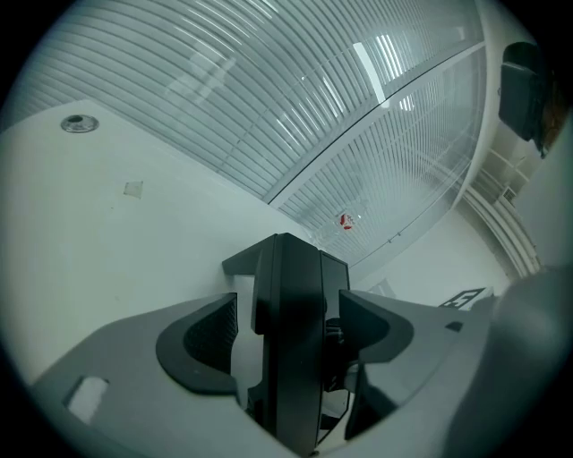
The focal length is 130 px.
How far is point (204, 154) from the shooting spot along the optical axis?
262mm

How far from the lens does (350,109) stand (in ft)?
0.902

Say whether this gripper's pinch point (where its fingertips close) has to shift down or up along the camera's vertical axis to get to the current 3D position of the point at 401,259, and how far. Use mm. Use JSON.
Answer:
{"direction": "down", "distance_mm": 418}

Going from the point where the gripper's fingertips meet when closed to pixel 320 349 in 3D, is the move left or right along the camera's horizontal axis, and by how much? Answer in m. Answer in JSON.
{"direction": "right", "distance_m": 0.020}

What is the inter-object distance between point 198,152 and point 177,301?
30.3 cm

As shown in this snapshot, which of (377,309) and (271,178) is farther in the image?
(271,178)

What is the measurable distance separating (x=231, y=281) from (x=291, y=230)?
0.878ft

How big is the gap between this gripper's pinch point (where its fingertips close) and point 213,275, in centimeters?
11.5

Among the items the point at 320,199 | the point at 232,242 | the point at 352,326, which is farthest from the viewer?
the point at 320,199

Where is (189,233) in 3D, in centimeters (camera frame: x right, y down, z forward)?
(-13.4, 0.6, 16.1)

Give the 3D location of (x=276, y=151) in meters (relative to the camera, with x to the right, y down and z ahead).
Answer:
(-0.029, -0.197, 0.319)

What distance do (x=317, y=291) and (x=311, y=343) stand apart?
0.145ft

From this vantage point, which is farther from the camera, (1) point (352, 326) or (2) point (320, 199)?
(2) point (320, 199)

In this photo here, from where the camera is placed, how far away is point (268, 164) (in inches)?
13.26

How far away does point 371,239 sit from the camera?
34.58 inches

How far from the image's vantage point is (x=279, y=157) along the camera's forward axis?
13.16 inches

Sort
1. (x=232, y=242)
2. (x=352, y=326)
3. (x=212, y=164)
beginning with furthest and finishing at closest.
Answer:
1. (x=212, y=164)
2. (x=232, y=242)
3. (x=352, y=326)

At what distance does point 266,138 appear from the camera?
28.7 cm

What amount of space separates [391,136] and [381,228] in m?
0.631

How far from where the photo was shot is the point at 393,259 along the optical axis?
5.647ft

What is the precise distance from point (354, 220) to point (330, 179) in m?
0.157

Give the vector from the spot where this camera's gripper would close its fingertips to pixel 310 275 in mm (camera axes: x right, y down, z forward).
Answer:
(10, -15, -4)

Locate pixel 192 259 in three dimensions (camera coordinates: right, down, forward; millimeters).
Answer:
(-118, 40, 146)

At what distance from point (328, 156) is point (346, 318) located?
35.7cm

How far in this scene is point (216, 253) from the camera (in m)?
0.179

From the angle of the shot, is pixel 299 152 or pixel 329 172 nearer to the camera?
pixel 299 152

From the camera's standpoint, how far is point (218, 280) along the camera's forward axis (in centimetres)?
15.8
